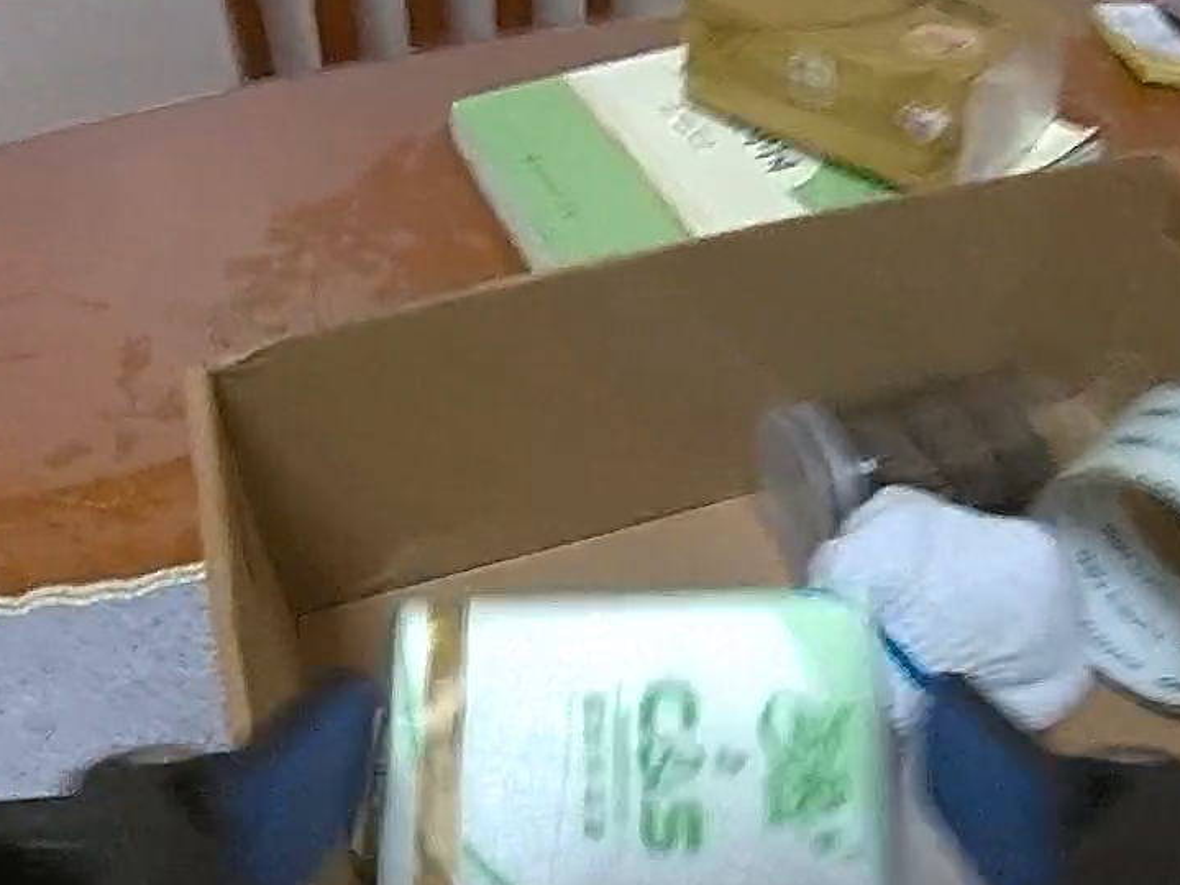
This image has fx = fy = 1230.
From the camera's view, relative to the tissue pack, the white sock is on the right.
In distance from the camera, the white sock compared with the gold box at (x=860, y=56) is closer.
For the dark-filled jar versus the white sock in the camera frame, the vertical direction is up.
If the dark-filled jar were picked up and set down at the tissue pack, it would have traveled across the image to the left.
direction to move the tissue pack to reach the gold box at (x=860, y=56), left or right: right
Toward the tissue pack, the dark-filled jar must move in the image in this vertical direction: down.
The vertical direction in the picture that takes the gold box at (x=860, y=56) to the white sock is down.
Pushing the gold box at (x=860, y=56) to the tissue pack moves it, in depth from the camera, closer
